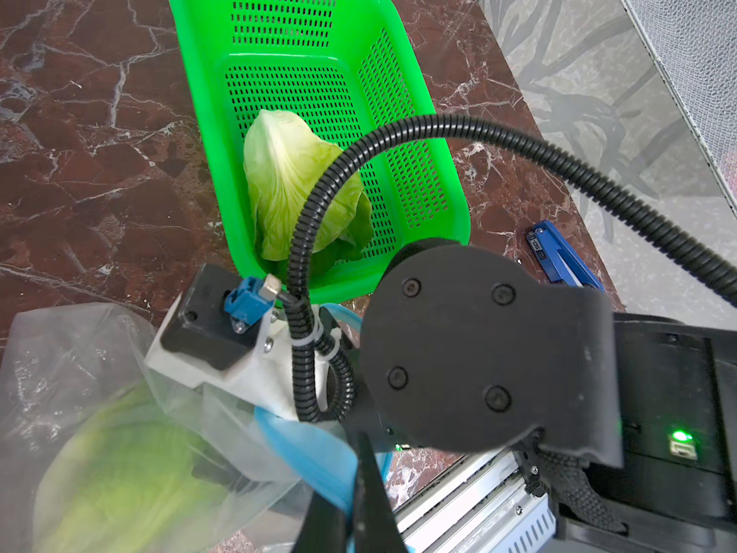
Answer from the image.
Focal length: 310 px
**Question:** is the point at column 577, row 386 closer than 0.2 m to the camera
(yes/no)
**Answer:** Yes.

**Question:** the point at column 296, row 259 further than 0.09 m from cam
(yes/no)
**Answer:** Yes.

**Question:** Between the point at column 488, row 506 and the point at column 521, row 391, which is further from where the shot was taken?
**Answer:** point at column 488, row 506

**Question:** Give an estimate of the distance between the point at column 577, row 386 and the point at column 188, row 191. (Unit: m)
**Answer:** 0.39

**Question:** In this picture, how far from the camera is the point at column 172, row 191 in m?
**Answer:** 0.34

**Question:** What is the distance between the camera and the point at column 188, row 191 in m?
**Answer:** 0.35

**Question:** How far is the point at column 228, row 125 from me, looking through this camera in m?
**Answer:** 0.38

